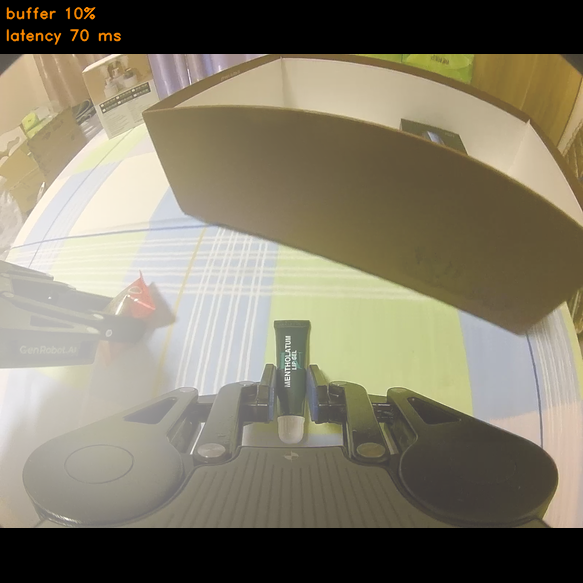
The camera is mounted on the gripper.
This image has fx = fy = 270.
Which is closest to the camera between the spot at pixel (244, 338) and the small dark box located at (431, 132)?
spot at pixel (244, 338)
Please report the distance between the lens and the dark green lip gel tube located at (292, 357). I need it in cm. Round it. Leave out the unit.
15
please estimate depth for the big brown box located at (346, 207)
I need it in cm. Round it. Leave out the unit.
16
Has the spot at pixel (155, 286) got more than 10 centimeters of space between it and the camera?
Yes.
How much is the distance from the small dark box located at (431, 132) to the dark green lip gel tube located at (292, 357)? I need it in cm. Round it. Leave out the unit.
30
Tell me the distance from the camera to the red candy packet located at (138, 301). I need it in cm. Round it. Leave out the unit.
18
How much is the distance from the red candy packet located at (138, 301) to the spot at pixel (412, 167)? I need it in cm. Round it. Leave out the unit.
20
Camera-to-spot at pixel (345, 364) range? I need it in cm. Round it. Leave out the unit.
18
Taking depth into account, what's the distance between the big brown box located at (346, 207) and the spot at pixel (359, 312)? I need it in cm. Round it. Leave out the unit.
8
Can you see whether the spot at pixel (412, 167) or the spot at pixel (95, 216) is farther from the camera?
spot at pixel (95, 216)
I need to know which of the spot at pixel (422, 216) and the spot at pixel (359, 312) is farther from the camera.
spot at pixel (359, 312)
